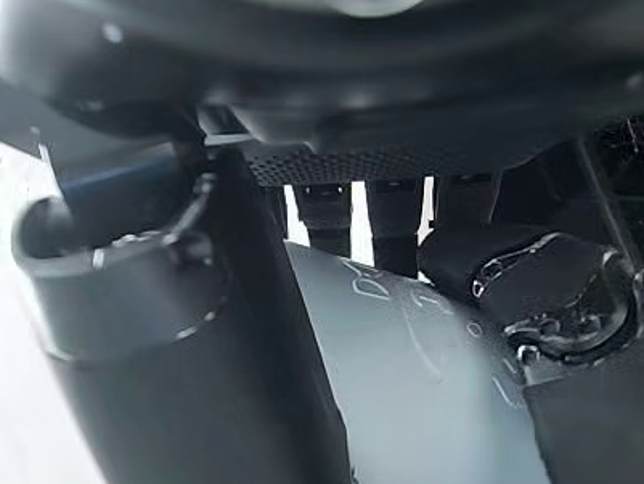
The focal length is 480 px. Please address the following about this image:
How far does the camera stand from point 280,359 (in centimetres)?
6.2

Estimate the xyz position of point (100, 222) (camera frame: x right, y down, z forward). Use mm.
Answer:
(-26, -2, 57)

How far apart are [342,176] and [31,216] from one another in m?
0.053

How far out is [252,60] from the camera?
0.159 feet

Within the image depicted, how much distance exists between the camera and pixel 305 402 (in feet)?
0.215

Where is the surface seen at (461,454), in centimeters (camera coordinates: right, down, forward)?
(2.8, 4.3, 9.2)

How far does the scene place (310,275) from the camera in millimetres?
95

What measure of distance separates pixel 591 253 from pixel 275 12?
7.3 centimetres

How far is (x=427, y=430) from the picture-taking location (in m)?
0.090

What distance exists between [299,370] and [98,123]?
0.126 ft

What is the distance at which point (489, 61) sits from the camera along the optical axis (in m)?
0.050

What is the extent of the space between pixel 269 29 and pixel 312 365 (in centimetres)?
4.3

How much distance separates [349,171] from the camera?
0.301 ft

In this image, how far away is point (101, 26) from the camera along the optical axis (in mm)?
46

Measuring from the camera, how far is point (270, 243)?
6.7 cm

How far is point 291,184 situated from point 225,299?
0.047 meters

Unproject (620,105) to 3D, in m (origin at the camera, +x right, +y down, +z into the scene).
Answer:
(0.034, -0.015, 0.057)
